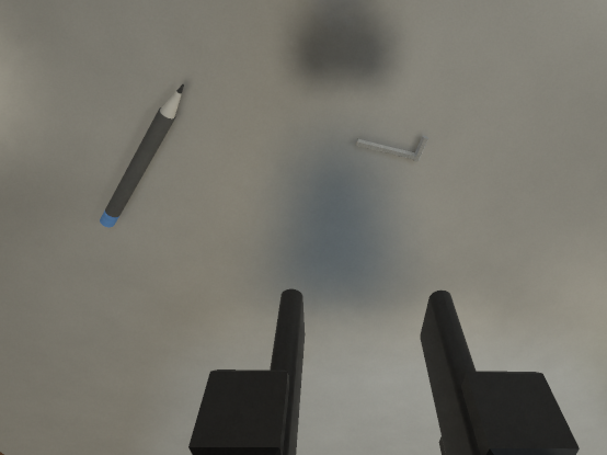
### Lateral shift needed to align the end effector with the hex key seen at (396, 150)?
Approximately 25 mm to the right.

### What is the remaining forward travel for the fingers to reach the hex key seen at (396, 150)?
Around 114 mm to go.

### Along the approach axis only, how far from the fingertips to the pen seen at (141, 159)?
Approx. 108 mm.

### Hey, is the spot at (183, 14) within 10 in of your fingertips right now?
Yes.

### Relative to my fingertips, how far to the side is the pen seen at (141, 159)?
Looks like 111 mm to the left.

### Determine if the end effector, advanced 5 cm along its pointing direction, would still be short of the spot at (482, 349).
Yes.

